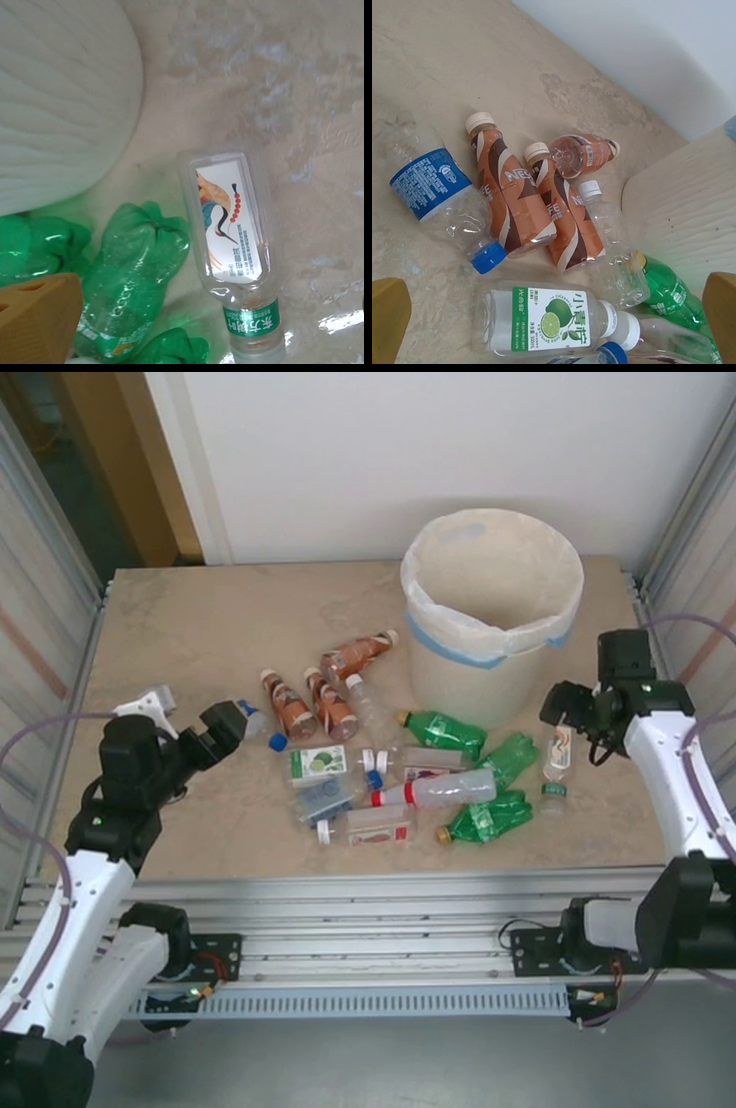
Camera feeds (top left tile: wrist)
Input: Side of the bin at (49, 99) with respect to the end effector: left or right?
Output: Left, as far as I can tell.
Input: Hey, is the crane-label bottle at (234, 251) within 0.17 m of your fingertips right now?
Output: yes
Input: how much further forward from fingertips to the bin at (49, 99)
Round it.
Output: It's 0.08 m.
